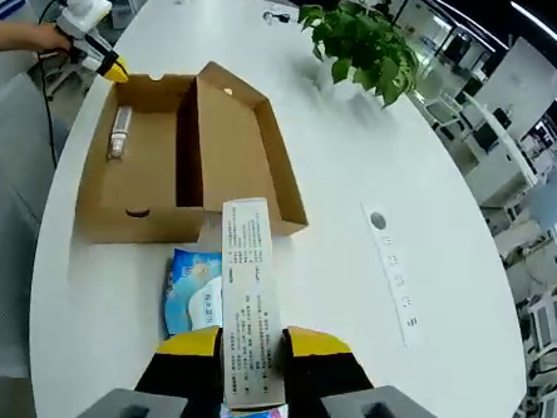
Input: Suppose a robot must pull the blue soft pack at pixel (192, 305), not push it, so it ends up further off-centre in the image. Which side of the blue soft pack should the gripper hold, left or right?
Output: left
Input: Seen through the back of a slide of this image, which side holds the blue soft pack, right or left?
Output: right
